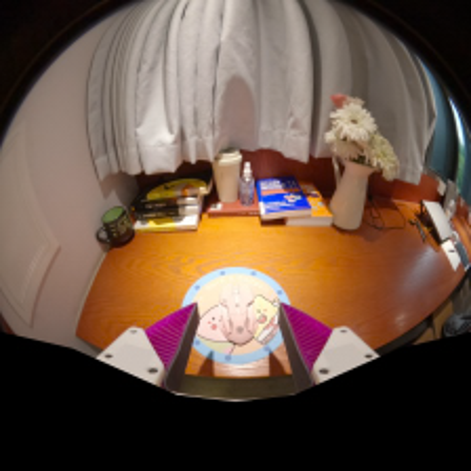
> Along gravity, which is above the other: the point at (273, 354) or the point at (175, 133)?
It's the point at (175, 133).
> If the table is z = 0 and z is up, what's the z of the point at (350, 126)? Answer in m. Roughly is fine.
Its height is 0.31 m.
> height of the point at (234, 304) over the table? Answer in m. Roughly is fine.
It's 0.05 m up.
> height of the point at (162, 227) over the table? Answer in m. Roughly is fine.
Its height is 0.02 m.
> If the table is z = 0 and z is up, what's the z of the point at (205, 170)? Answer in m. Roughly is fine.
It's 0.10 m up.
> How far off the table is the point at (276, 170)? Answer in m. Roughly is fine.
It's 0.08 m up.
